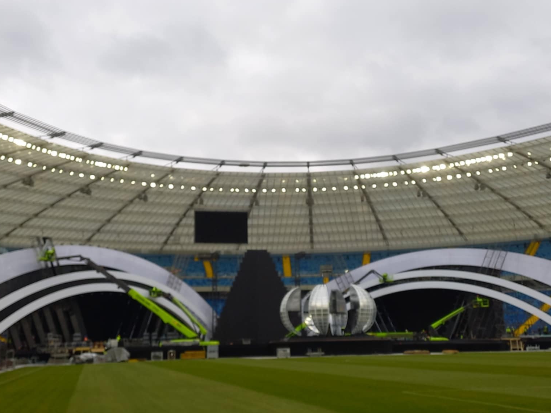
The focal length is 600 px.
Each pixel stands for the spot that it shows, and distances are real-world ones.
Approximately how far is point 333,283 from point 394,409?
6599cm

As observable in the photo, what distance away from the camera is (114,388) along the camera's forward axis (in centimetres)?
1858

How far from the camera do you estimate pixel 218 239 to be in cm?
7198

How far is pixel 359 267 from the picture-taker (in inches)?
3058

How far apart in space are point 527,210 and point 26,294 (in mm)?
62026

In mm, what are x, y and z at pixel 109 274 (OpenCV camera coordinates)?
(-16651, 6811, 60208)

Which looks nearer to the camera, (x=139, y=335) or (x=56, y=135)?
(x=56, y=135)

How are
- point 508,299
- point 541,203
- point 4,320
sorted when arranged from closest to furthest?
point 4,320 < point 508,299 < point 541,203

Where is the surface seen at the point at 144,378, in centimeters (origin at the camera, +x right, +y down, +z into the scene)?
(-506, 665, 2310)

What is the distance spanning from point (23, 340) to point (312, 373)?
150 feet

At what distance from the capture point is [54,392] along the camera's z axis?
17.8 meters

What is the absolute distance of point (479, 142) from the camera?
67.0 m

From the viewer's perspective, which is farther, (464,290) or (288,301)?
(464,290)

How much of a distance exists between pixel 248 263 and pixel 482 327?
102 feet

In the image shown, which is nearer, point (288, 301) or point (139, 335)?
point (288, 301)

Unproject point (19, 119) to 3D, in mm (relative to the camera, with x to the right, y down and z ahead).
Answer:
(-22899, -7775, 53836)

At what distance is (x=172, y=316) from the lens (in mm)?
63266

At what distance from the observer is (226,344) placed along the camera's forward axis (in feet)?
170

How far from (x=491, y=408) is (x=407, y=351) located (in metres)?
40.0

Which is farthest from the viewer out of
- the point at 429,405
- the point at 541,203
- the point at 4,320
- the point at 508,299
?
the point at 541,203

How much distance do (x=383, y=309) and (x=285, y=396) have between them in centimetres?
6360

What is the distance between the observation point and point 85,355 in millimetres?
46165

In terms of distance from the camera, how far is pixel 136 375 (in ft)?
82.8
